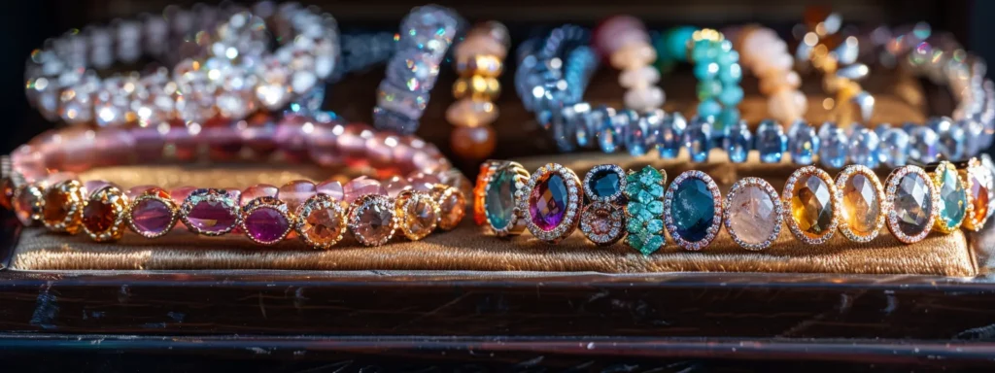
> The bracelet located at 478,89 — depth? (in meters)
0.394 m
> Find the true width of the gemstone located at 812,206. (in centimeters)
0.8 cm
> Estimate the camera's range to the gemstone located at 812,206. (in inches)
11.7 in
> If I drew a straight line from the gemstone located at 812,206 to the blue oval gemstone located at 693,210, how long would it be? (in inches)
1.0 in
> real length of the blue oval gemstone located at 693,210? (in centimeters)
1.3 cm
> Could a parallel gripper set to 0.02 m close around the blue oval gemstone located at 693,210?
yes
